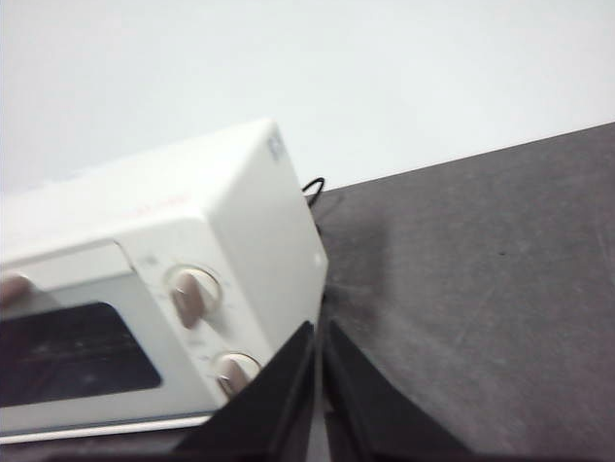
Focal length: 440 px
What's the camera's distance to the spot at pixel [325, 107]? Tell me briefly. Estimated at 687 millimeters.
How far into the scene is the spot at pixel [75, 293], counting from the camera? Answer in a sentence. That's 305 millimeters.
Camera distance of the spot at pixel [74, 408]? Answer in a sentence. It's about 383 millimeters away.
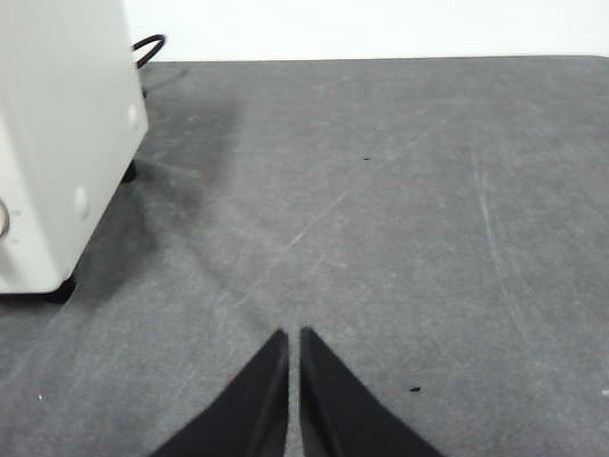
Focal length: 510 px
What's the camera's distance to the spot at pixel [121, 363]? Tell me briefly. Estimated at 260 millimeters.
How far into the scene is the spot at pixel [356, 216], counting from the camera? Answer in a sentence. That's 371 millimeters.
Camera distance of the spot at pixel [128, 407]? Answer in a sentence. It's about 239 millimeters away.
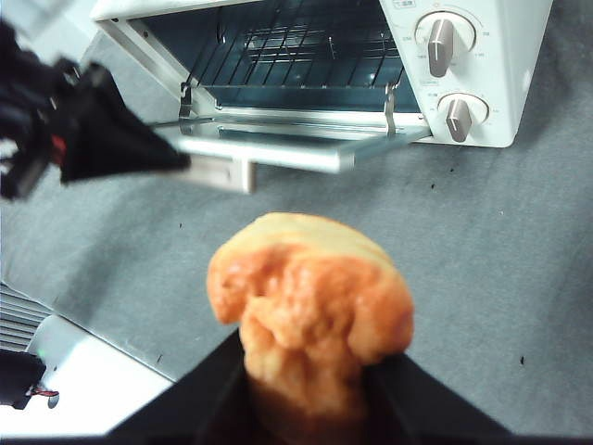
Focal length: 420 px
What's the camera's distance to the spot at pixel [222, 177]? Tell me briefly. Estimated at 329 millimeters.
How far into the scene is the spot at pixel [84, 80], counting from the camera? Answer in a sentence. That's 312 millimeters.
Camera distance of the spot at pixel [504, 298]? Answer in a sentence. It's about 322 millimeters away.
